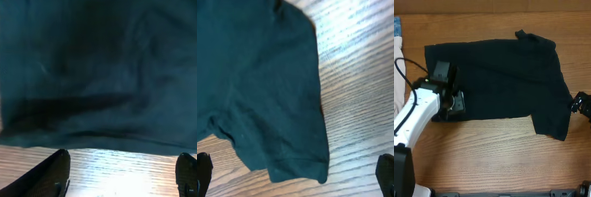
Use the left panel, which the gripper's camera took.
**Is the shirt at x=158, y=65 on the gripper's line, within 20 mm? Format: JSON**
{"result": false}

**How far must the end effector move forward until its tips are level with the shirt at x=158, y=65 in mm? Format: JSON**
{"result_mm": 68}

